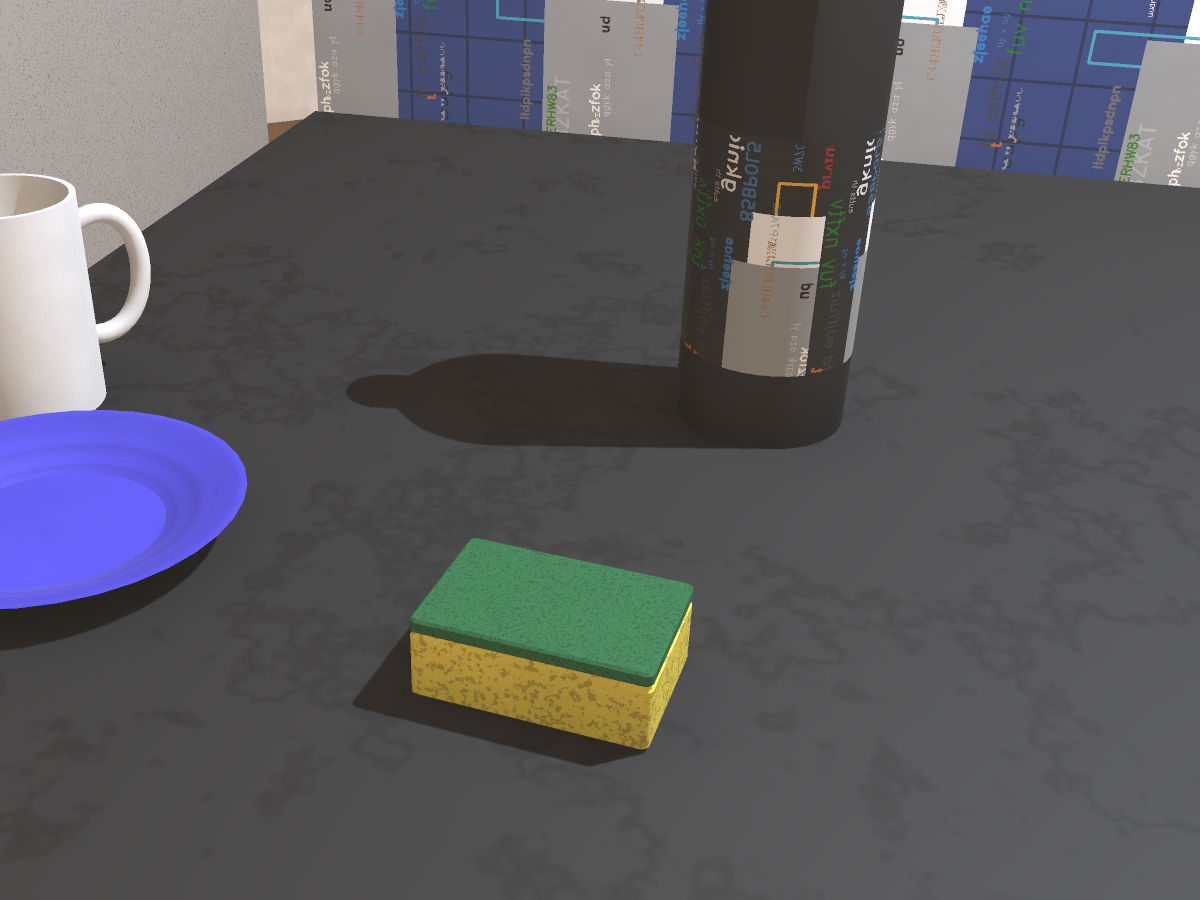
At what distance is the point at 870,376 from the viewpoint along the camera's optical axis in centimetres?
73.3

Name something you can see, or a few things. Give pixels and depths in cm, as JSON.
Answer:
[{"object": "mug", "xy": [56, 297], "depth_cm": 61.7}]

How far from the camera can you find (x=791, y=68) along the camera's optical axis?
564mm

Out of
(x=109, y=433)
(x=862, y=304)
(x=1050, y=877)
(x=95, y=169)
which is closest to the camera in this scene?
(x=1050, y=877)

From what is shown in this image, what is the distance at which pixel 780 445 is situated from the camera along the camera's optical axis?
65.2 centimetres

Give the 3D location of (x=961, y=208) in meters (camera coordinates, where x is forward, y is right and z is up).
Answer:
(1.009, 0.279, 0.186)

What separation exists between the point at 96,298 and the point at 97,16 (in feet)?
0.787

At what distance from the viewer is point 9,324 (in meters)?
0.609

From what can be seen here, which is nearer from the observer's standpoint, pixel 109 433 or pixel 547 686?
pixel 547 686

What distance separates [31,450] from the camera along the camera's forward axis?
59.7 cm

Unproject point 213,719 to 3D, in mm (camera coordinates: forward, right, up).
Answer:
(459, -136, -95)

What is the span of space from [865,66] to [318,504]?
0.309m

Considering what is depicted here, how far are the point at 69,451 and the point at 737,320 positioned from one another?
1.038 feet

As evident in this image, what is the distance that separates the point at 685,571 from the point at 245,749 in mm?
197

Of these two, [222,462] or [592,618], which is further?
[222,462]

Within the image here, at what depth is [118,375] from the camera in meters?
0.693

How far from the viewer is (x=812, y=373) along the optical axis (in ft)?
2.089

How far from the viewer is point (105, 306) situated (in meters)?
0.773
